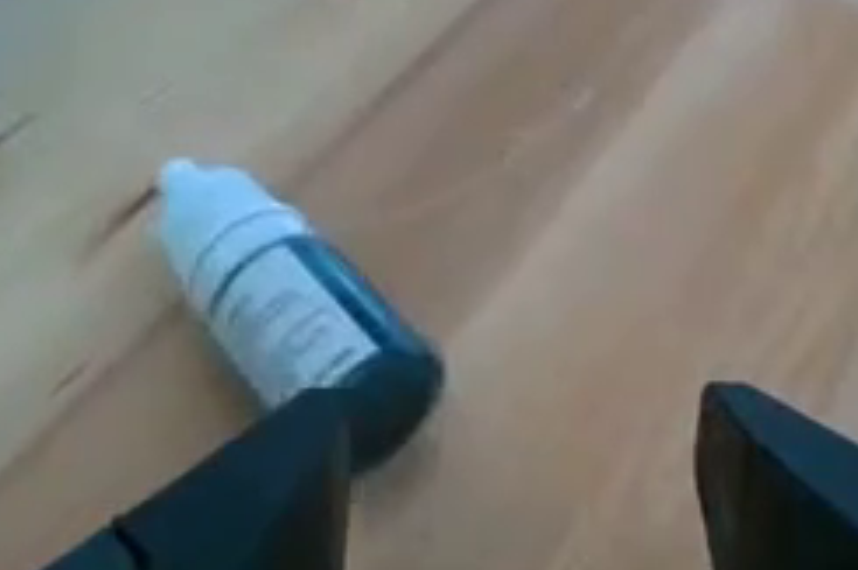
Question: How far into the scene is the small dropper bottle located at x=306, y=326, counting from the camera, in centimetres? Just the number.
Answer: 12.5

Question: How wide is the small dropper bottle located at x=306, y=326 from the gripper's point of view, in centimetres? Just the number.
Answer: 1.7

